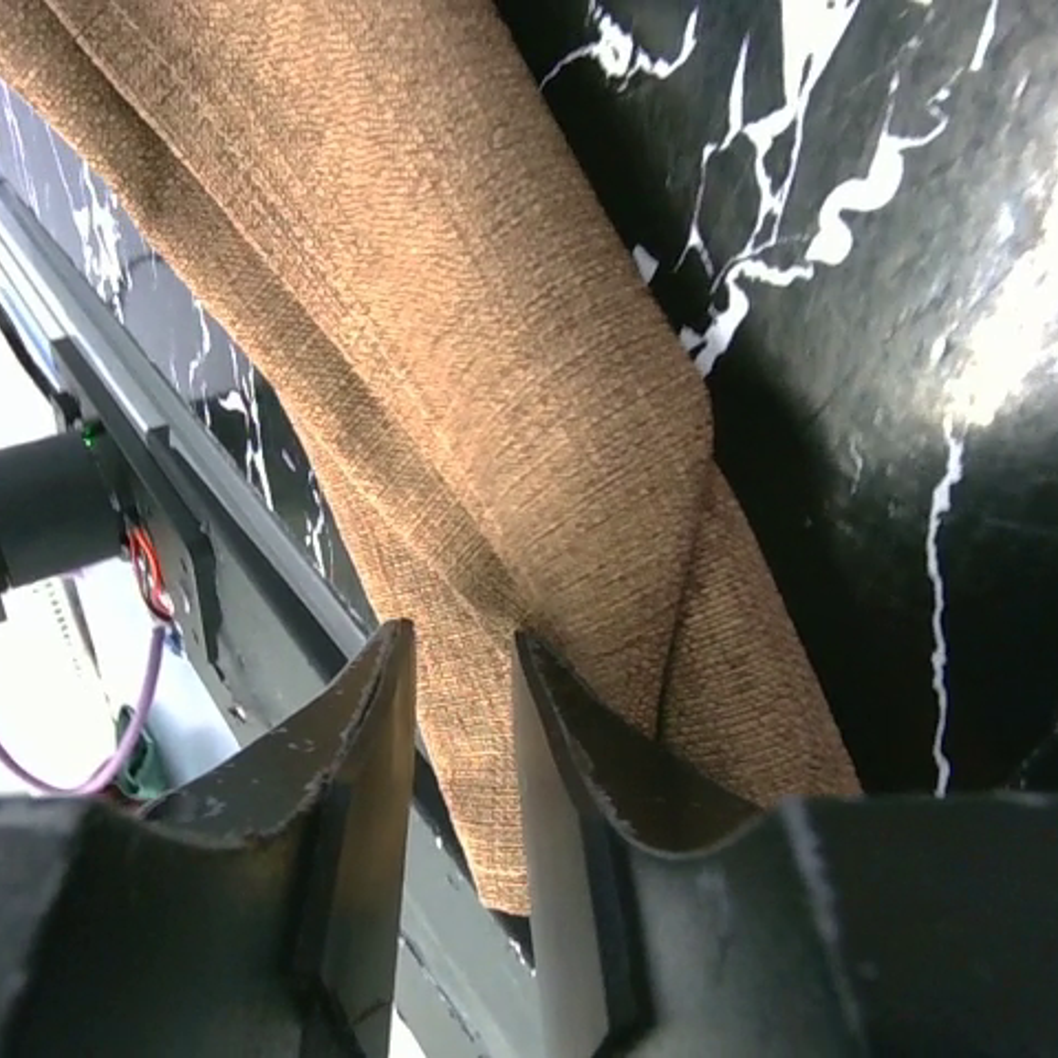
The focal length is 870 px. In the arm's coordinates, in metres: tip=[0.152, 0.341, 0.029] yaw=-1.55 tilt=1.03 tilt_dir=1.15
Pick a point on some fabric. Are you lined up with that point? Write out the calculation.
Fabric: at (351, 170)
Going straight down, the gripper lands at: (461, 648)
Offset right in the picture ≈ -0.013 m
Offset up in the picture ≈ 0.076 m
Picture right, in the arm's axes = (cos(yaw), sin(yaw)) = (cos(-1.55), sin(-1.55)) = (0.021, -1.000)
Picture up, in the arm's axes = (-sin(yaw), cos(yaw)) = (1.000, 0.021)
Move = offset right * picture right + offset up * picture up = -0.013 * (0.021, -1.000) + 0.076 * (1.000, 0.021) = (0.076, 0.015) m
Goal = tip + move = (0.152, 0.341) + (0.076, 0.015) = (0.228, 0.356) m
Length of the move = sqrt(0.076^2 + 0.015^2) = 0.077 m
Lined up (within 0.02 m)? 0.077 >= 0.02, so no
